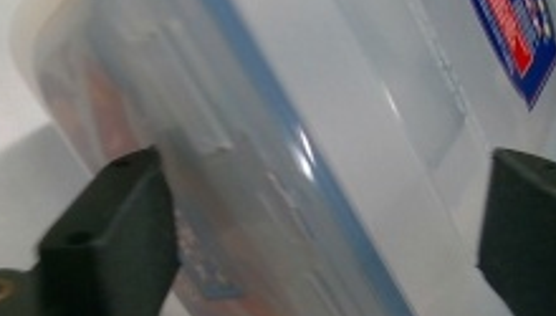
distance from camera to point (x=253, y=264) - 0.10 metres
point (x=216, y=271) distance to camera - 0.11 metres
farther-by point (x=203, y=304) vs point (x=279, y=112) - 0.04 metres
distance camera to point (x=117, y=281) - 0.08 metres
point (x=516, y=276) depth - 0.09 metres
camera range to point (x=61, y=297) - 0.07 metres
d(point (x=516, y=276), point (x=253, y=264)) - 0.05 metres
